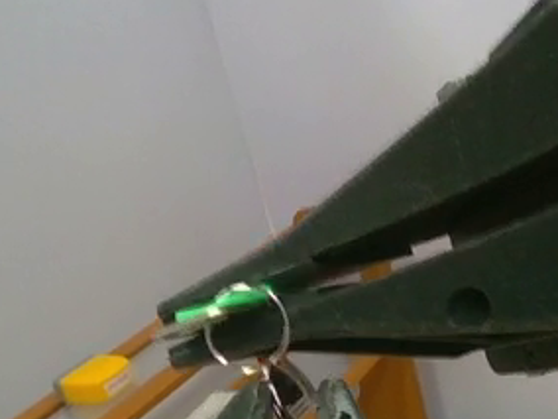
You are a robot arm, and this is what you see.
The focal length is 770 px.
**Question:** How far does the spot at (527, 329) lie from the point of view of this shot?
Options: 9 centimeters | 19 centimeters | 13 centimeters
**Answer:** 13 centimeters

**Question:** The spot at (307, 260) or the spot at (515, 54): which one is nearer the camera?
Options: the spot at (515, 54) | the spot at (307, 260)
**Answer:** the spot at (515, 54)

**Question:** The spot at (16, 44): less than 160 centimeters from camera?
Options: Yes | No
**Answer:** Yes

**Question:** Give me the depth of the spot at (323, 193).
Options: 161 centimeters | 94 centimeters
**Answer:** 94 centimeters

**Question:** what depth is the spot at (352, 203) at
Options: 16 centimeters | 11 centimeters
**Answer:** 16 centimeters

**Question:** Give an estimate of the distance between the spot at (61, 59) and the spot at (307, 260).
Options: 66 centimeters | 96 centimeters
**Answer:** 66 centimeters

